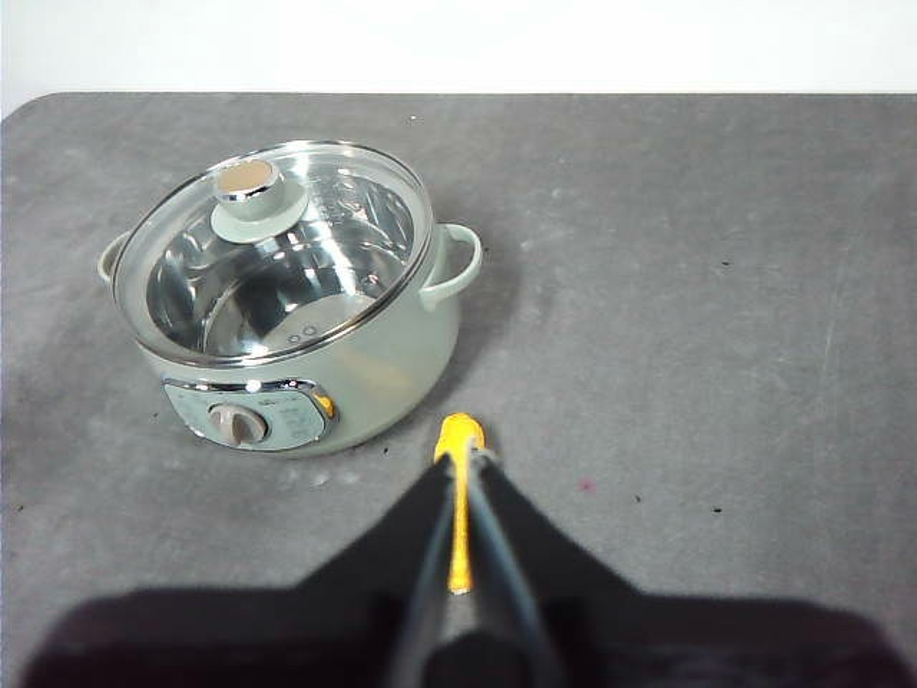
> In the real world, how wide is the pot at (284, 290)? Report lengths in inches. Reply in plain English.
For the pot at (284, 290), the width is 8.4 inches.
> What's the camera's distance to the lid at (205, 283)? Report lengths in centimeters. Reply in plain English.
In this image, the depth of the lid at (205, 283) is roughly 53.6 centimeters.
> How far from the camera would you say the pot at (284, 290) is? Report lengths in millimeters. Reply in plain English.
Relative to the camera, the pot at (284, 290) sits at a depth of 584 millimeters.
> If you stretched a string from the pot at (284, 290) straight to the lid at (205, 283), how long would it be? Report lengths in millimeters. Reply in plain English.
Between the pot at (284, 290) and the lid at (205, 283), the distance is 70 millimeters.
